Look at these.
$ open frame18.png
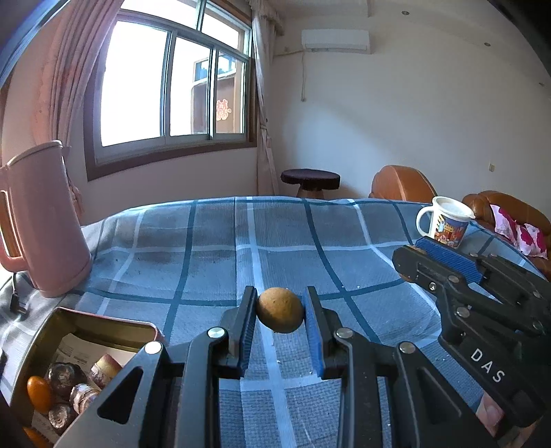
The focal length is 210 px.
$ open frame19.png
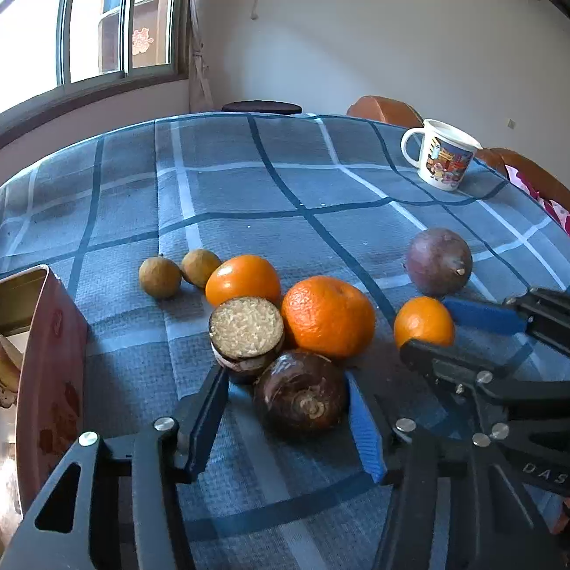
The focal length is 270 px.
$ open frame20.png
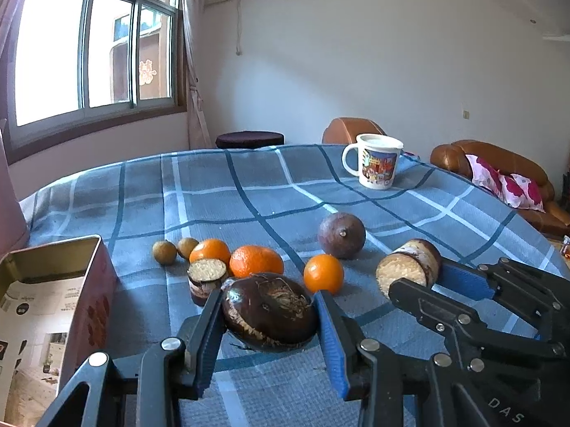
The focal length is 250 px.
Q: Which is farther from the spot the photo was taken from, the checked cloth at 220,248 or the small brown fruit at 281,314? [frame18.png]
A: checked cloth
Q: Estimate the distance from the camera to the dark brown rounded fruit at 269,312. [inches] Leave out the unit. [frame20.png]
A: 3.7
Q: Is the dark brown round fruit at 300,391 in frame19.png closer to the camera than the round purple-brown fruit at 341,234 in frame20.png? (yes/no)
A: Yes.
